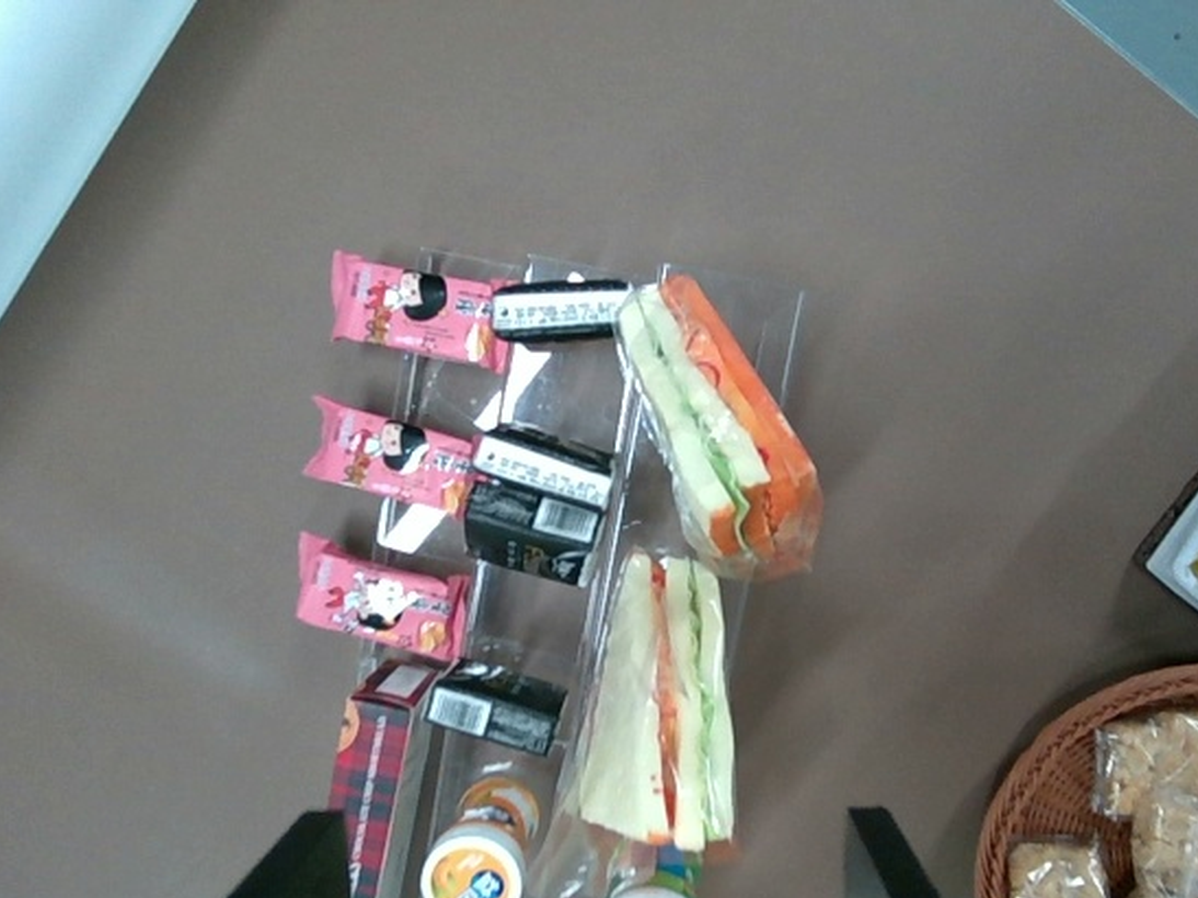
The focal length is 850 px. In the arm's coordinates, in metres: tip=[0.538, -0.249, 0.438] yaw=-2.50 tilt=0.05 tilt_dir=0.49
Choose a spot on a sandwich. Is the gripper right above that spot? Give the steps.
Sandwich: at (660, 708)
Where the gripper would land: (671, 564)
Offset right in the image: about -0.003 m
Offset up in the image: about -0.056 m
Image right, in the arm's axes = (cos(yaw), sin(yaw)) = (cos(-2.50), sin(-2.50)) = (-0.801, -0.598)
Image up, in the arm's axes = (-sin(yaw), cos(yaw)) = (0.598, -0.801)
Move = offset right * image right + offset up * image up = -0.003 * (-0.801, -0.598) + (-0.056) * (0.598, -0.801) = (-0.031, 0.047) m
New position = tip + move = (0.538, -0.249) + (-0.031, 0.047) = (0.507, -0.202) m
Distance to move = sqrt((-0.031)^2 + 0.047^2) = 0.056 m
Lined up (within 0.02 m)? 0.056 >= 0.02, so no
